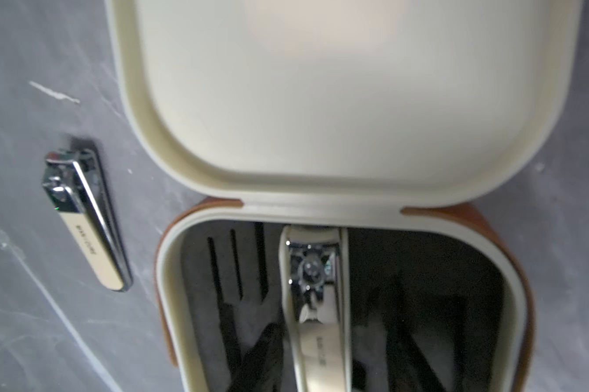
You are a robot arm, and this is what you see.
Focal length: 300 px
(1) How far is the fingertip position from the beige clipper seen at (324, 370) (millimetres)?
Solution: roughly 10 millimetres
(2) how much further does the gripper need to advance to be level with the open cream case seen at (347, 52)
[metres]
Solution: 0.022 metres ahead.
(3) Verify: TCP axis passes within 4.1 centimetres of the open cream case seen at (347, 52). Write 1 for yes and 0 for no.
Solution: 0
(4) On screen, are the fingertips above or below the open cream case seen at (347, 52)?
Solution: The fingertips appear below the open cream case seen at (347, 52) in the photo.
